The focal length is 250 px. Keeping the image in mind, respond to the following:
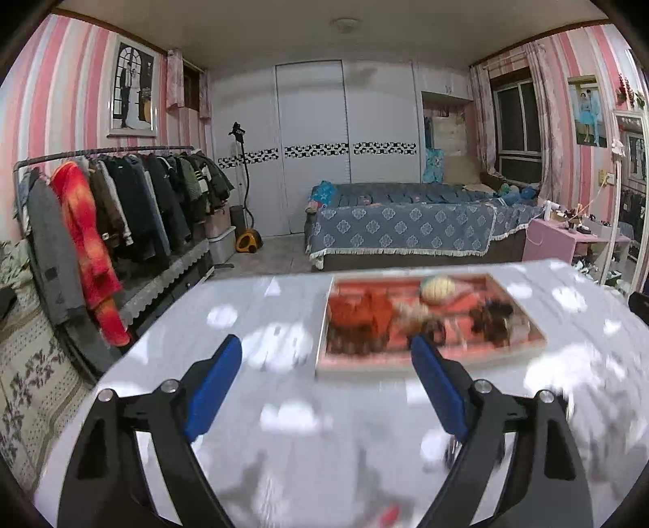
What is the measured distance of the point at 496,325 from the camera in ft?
0.96

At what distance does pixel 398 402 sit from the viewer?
9.57 inches

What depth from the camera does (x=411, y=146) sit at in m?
3.05

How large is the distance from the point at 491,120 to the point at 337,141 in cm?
218.5

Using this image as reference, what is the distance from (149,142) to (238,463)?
2.63m

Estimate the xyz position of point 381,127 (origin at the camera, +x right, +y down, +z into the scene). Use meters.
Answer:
(0.775, -1.896, 2.962)

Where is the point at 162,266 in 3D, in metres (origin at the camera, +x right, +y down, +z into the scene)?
(-1.179, -0.004, 1.541)

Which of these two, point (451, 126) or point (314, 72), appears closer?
point (314, 72)

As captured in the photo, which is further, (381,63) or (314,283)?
(381,63)

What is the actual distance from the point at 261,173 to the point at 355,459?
3.49 metres

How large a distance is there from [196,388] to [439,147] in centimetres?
392.1

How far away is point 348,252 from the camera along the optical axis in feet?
4.99

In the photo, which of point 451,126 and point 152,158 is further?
point 451,126

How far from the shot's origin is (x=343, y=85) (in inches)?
107.27

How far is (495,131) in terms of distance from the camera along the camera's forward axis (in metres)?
2.48

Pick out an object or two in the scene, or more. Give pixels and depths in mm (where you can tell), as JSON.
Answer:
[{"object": "orange scrunchie", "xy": [361, 311], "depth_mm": 332}, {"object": "bed", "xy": [406, 227], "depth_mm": 1472}, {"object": "clothes rack", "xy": [114, 202]}, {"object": "cream pineapple-shaped plush clip", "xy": [437, 288], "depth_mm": 395}, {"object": "pale braided hair tie", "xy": [414, 313]}, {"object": "tray", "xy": [385, 361]}]

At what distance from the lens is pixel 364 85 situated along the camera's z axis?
2.72 meters

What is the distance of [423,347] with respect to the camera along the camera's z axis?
0.316ft
